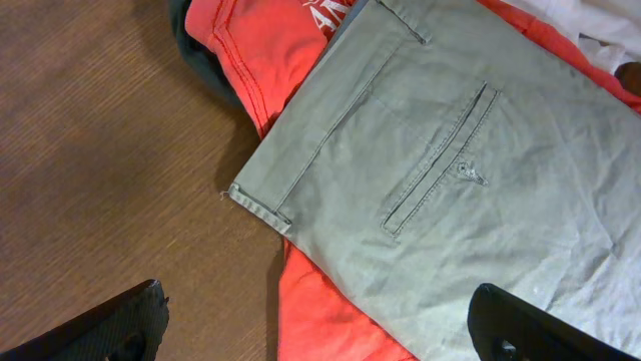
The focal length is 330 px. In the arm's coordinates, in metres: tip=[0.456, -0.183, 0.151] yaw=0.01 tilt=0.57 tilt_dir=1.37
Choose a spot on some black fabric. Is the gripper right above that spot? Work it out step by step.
Black fabric: at (203, 61)
Going straight down, the gripper lands at: (292, 251)
Offset right in the picture: about -0.062 m
Offset up in the picture: about 0.126 m
Picture right, in the arm's axes = (cos(yaw), sin(yaw)) = (cos(0.01), sin(0.01)) = (1.000, 0.010)
Picture up, in the arm's axes = (-sin(yaw), cos(yaw)) = (-0.010, 1.000)
Move = offset right * picture right + offset up * picture up = -0.062 * (1.000, 0.010) + 0.126 * (-0.010, 1.000) = (-0.063, 0.125) m
Target = tip + move = (0.456, -0.183) + (-0.063, 0.125) = (0.393, -0.058) m
Length of the move = sqrt((-0.063)^2 + 0.125^2) = 0.140 m
Lined up (within 0.02 m)? 0.140 >= 0.02, so no
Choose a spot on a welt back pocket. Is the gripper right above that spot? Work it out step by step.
Welt back pocket: at (424, 178)
Going straight down, the gripper lands at: (292, 251)
Offset right in the picture: about 0.094 m
Offset up in the picture: about 0.052 m
Picture right, in the arm's axes = (cos(yaw), sin(yaw)) = (cos(0.01), sin(0.01)) = (1.000, 0.010)
Picture up, in the arm's axes = (-sin(yaw), cos(yaw)) = (-0.010, 1.000)
Move = offset right * picture right + offset up * picture up = 0.094 * (1.000, 0.010) + 0.052 * (-0.010, 1.000) = (0.093, 0.053) m
Target = tip + move = (0.456, -0.183) + (0.093, 0.053) = (0.549, -0.130) m
Length of the move = sqrt(0.093^2 + 0.053^2) = 0.107 m
Lined up (within 0.02 m)? 0.107 >= 0.02, so no
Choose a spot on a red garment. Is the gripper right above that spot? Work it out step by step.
Red garment: at (261, 34)
Going straight down, the gripper lands at: (292, 251)
Offset right in the picture: about -0.024 m
Offset up in the picture: about 0.143 m
Picture right, in the arm's axes = (cos(yaw), sin(yaw)) = (cos(0.01), sin(0.01)) = (1.000, 0.010)
Picture up, in the arm's axes = (-sin(yaw), cos(yaw)) = (-0.010, 1.000)
Move = offset right * picture right + offset up * picture up = -0.024 * (1.000, 0.010) + 0.143 * (-0.010, 1.000) = (-0.025, 0.143) m
Target = tip + move = (0.456, -0.183) + (-0.025, 0.143) = (0.431, -0.040) m
Length of the move = sqrt((-0.025)^2 + 0.143^2) = 0.145 m
Lined up (within 0.02 m)? 0.145 >= 0.02, so no
